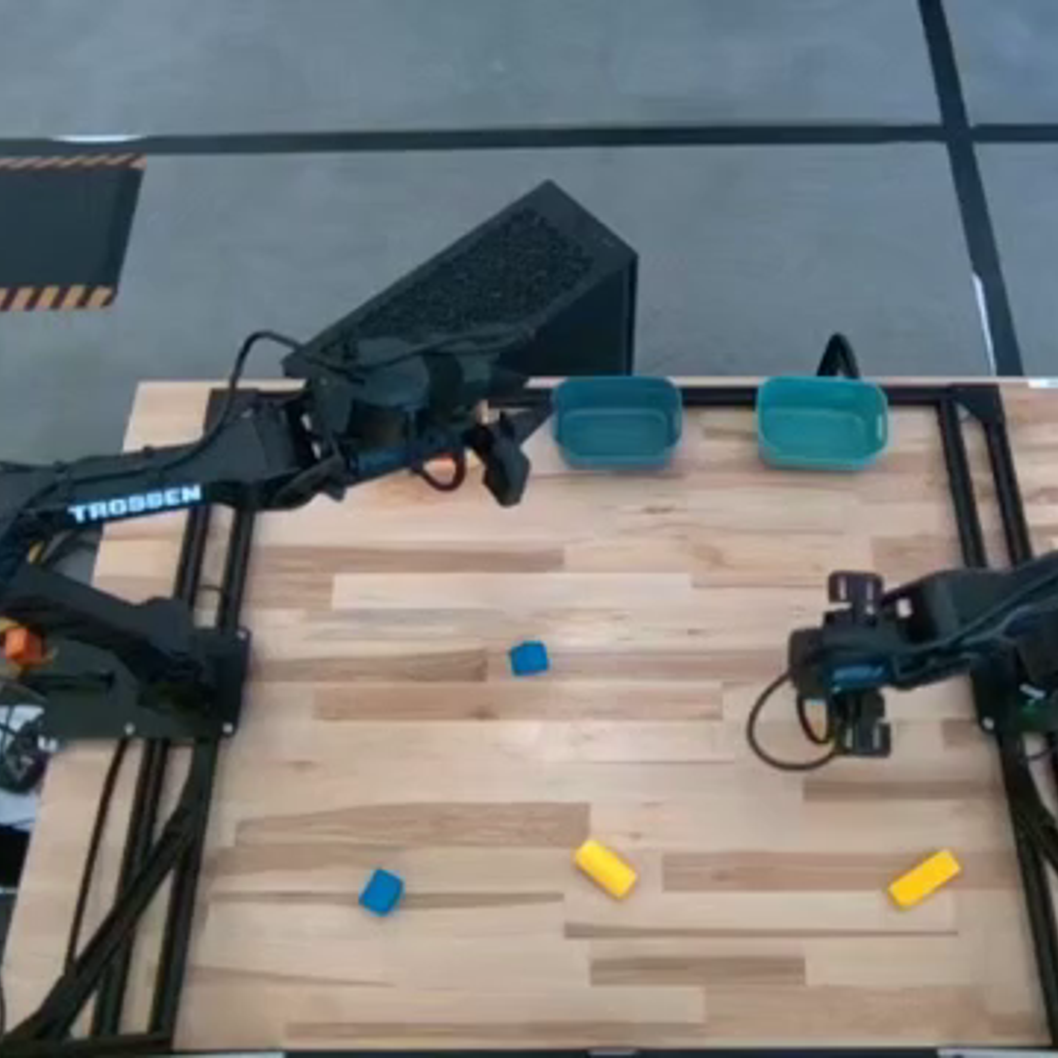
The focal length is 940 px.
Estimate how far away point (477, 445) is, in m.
0.817
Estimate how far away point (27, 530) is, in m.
0.661
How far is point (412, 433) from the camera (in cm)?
78.2
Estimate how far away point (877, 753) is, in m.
0.893
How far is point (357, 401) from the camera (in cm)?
70.2
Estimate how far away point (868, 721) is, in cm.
89.9
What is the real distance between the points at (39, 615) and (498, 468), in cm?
39.5
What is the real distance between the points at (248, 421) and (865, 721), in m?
0.618
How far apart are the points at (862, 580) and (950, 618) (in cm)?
18.8
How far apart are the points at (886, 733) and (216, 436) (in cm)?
65.6
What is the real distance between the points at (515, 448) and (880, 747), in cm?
45.0
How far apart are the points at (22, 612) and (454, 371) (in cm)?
39.9
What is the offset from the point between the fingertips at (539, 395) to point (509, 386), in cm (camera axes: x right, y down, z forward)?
-2.8, -0.8, -0.2
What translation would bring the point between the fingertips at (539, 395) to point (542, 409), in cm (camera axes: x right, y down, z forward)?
0.4, 1.7, -2.4
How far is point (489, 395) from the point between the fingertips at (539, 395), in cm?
4.7
